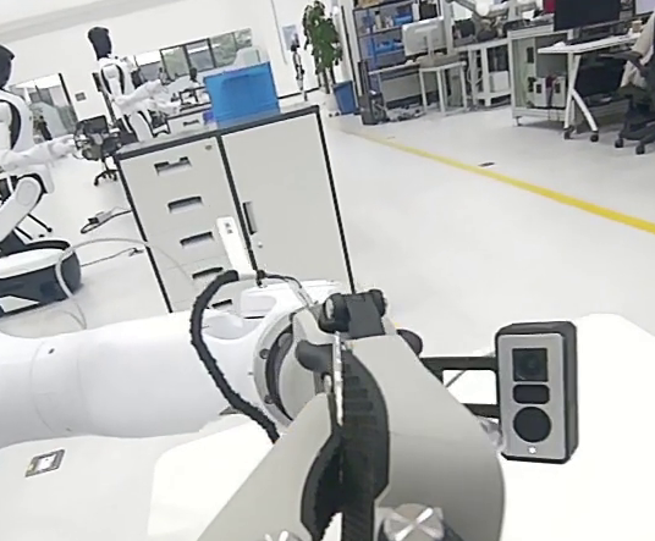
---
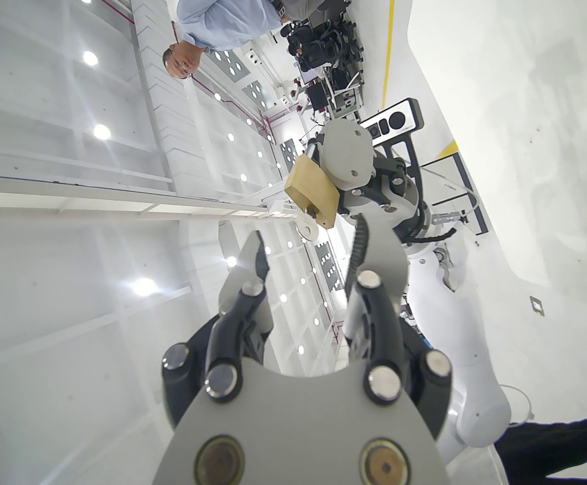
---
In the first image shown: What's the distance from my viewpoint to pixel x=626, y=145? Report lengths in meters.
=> 4.33 m
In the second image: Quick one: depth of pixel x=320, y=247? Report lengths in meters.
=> 7.34 m
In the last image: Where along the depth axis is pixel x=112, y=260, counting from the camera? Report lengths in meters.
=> 2.82 m
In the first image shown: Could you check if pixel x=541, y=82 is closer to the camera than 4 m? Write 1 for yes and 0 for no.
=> 0
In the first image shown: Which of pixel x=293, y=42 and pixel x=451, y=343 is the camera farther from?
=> pixel x=293, y=42
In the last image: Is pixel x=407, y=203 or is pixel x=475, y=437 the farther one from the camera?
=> pixel x=475, y=437
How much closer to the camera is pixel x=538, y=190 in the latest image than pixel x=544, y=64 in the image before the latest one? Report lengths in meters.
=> 4.68 m
